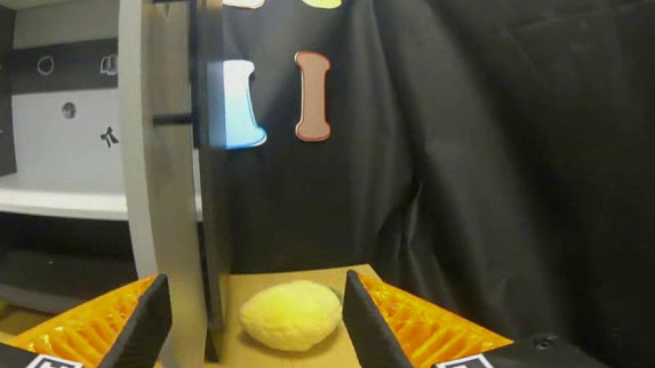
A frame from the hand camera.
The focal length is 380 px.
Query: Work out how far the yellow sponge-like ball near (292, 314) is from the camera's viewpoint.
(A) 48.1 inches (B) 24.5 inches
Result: (B)
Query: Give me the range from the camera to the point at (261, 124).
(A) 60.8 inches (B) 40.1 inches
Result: (B)
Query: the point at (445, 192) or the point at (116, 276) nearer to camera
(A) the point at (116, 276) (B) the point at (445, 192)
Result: (A)
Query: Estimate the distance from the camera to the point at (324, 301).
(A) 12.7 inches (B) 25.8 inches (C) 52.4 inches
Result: (B)
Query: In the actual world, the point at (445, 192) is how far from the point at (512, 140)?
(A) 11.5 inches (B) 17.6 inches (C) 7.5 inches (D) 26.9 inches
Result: (A)
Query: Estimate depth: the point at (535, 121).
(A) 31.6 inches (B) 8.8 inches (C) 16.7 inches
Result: (A)
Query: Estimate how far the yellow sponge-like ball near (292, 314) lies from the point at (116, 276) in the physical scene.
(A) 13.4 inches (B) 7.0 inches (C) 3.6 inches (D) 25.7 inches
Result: (A)
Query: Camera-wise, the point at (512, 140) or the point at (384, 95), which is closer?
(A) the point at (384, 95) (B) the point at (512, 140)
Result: (B)
